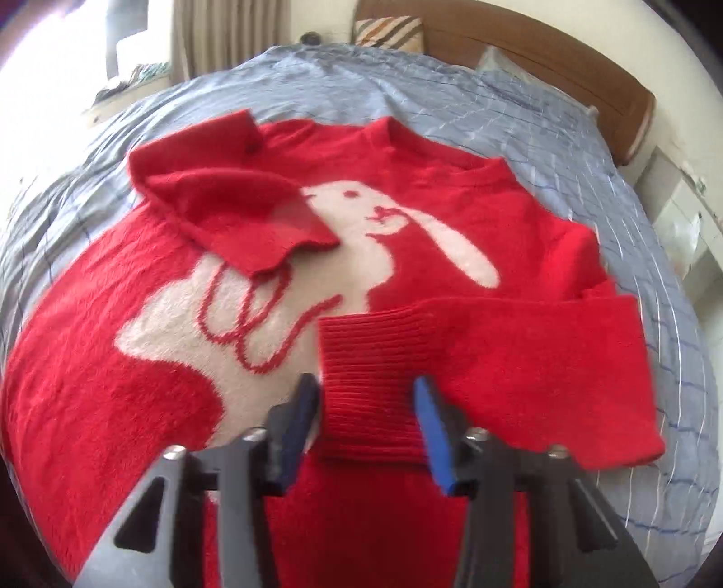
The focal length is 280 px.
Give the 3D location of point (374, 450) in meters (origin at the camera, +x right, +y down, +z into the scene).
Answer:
(0.004, 0.052, 0.095)

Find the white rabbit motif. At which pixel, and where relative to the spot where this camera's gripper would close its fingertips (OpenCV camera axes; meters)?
[344, 253], offset (-0.012, -0.069, 0.026)

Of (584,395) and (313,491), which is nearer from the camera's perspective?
(313,491)

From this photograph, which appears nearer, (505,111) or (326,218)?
(326,218)

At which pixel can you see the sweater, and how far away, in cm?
(136,362), 10.0 cm

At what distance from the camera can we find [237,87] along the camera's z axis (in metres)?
0.420

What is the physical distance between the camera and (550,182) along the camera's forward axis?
0.284 meters

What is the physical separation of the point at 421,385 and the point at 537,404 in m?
0.062

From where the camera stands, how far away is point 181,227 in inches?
5.66

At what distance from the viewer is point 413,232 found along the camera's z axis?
0.572ft

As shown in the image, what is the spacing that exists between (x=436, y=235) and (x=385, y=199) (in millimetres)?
49

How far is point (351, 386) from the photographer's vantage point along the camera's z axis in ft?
0.354

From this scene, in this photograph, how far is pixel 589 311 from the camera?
5.40 inches

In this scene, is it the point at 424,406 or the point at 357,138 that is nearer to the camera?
the point at 424,406

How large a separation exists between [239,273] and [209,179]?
7.9 cm

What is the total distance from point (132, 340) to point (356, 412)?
0.386 feet

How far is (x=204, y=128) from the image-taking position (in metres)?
0.179

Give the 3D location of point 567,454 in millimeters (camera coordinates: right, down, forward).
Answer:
(62, 44, 60)

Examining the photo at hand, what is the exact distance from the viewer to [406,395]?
11.0 centimetres
